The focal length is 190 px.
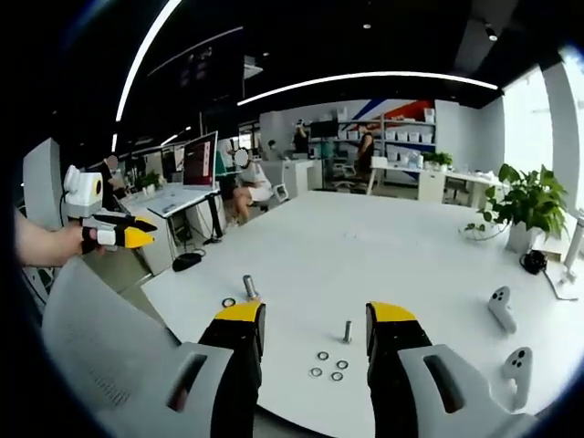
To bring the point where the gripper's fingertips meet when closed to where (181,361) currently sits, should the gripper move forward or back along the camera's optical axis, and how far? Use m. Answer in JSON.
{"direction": "back", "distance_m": 0.085}

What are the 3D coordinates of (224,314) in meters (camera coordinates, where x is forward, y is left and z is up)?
(0.084, 0.042, -0.048)

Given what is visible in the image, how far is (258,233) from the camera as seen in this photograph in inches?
29.42

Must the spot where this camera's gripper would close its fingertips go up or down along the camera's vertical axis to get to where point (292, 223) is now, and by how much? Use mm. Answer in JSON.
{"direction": "up", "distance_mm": 43}

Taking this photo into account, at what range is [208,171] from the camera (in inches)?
28.16

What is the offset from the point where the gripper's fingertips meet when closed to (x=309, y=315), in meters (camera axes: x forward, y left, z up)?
(0.230, 0.005, -0.137)

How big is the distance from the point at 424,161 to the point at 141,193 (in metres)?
4.823

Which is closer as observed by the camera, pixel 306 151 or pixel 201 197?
pixel 201 197

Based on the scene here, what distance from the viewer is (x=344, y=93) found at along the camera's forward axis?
5083 millimetres

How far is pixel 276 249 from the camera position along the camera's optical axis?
0.620 metres

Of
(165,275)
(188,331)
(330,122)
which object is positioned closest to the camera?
(188,331)

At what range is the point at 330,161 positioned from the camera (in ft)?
14.893

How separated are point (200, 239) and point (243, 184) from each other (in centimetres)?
117.1

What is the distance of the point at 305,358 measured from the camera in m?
0.262

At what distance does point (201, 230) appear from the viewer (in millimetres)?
2119

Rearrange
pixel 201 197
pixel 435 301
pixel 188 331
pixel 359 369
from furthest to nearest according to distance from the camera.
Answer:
pixel 201 197, pixel 435 301, pixel 188 331, pixel 359 369

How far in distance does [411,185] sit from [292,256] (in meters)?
5.228

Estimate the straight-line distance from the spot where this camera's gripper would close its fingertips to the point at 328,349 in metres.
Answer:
0.225

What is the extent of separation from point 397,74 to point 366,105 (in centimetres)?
221.2

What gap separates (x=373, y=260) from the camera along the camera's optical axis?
526mm

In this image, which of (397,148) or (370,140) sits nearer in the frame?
(370,140)

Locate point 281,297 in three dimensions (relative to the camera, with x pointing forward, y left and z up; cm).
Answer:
(41.3, 5.8, -17.5)

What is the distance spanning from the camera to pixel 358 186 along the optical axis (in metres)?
4.494

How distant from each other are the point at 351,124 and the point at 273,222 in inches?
223.57

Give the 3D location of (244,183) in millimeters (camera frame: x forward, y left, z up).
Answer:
(2959, 1009, 584)

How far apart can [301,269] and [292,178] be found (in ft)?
11.278
